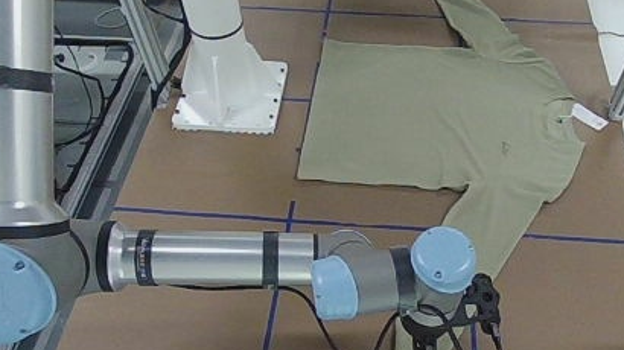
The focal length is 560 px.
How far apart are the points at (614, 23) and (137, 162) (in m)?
1.553
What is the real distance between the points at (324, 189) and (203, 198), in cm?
28.0
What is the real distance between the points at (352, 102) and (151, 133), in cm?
51.2
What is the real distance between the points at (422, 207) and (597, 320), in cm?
43.4
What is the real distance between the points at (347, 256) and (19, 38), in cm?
40.3
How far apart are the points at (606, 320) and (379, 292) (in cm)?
66.3
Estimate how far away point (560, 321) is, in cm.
111.2
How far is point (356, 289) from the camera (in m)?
0.645
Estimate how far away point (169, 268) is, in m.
0.739
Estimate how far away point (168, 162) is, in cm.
135.2
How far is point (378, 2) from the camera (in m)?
1.749
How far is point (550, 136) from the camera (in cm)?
140.0
